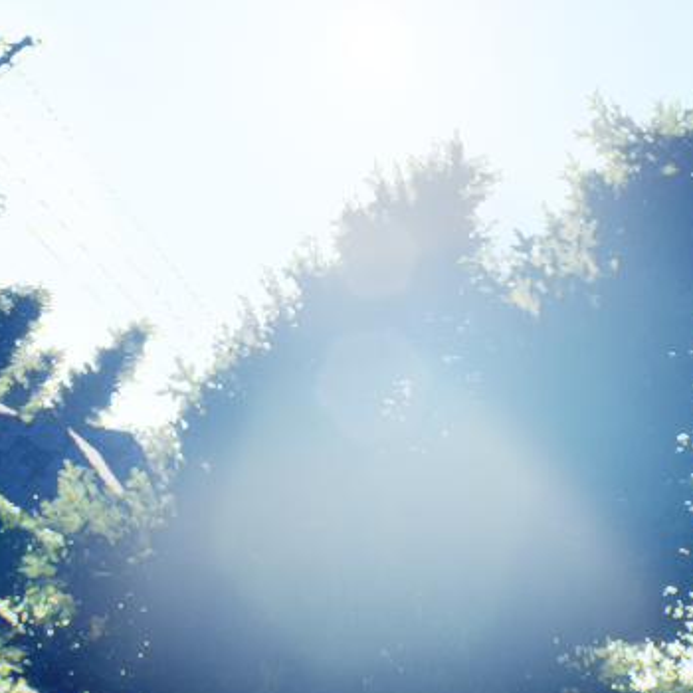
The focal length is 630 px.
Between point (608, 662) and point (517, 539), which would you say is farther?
point (608, 662)

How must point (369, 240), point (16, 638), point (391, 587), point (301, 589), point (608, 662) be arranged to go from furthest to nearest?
point (608, 662), point (369, 240), point (301, 589), point (16, 638), point (391, 587)

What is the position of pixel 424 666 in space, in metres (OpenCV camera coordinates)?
(0.97, 3.87, 7.91)

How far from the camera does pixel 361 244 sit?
1165cm

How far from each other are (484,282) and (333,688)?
650 cm

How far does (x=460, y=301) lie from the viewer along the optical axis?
1104 centimetres

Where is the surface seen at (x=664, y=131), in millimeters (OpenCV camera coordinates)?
(5759, -3895, 10992)

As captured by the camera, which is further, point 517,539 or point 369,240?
point 369,240

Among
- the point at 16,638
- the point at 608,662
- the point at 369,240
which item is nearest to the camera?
the point at 16,638

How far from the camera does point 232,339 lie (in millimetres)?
10725

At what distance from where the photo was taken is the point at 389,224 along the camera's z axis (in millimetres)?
12129

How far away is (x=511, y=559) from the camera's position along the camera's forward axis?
7.92 m

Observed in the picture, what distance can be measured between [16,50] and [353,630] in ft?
59.2

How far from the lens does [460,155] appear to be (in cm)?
1305

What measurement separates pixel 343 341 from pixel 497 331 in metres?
2.64

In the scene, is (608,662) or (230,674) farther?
(608,662)

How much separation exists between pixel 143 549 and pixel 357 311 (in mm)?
4858

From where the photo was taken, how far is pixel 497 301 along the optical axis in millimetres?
10299

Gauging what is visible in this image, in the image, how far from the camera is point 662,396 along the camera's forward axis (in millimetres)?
8282

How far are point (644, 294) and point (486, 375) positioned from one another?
2647mm

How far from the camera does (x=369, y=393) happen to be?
10.5 m

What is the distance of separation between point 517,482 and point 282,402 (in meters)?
3.70

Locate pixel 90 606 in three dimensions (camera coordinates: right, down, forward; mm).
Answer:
(-3482, 3533, 9063)
